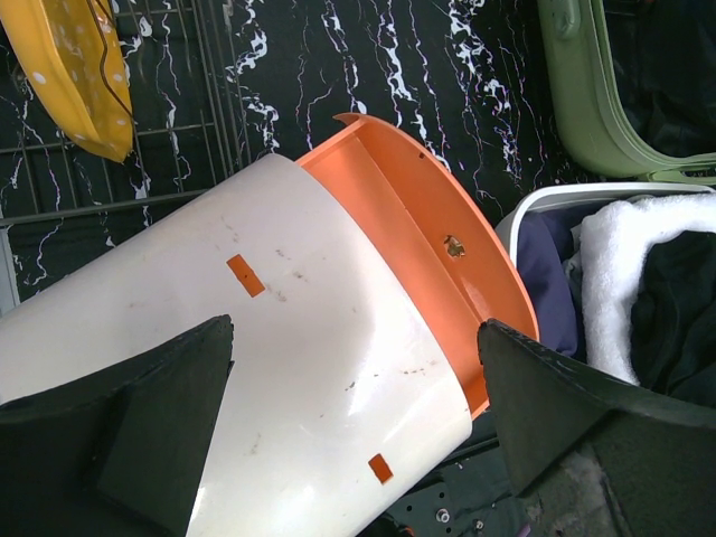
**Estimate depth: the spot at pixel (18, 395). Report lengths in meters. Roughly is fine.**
It's 0.17 m away.

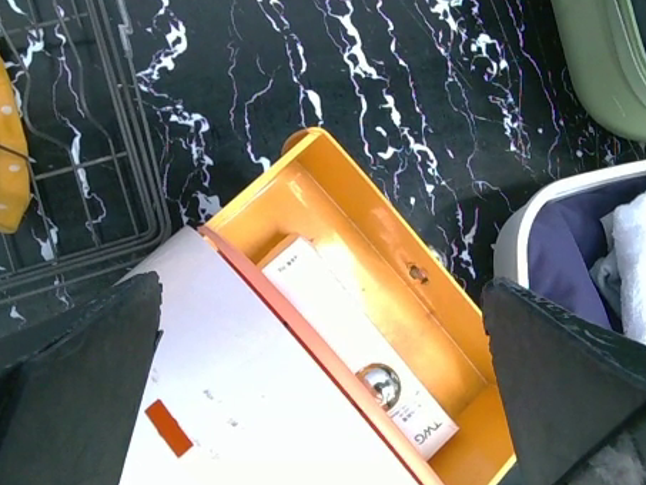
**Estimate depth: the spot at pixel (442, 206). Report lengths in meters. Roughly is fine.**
It's 0.50 m away.

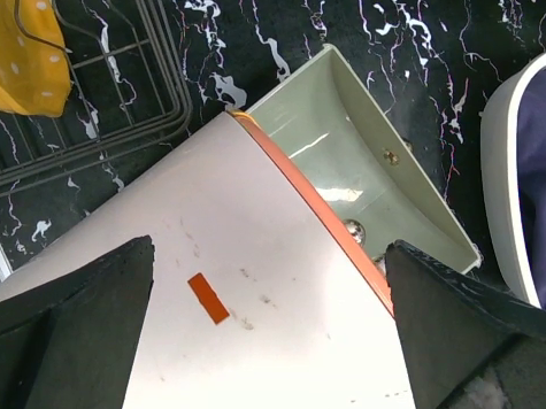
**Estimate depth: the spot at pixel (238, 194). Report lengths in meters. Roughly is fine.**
It's 0.19 m away.

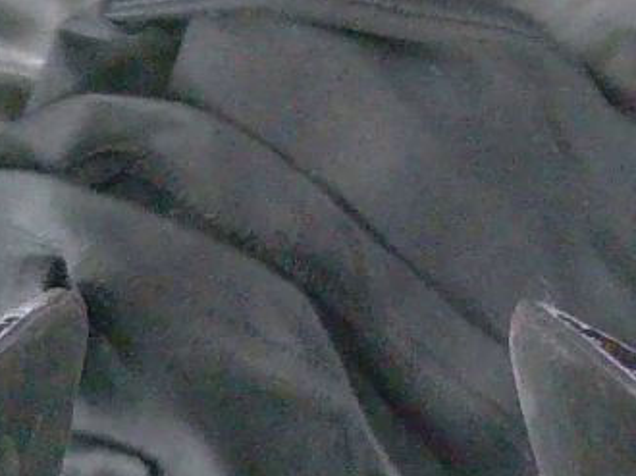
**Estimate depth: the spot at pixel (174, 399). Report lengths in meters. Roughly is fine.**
It's 0.17 m away.

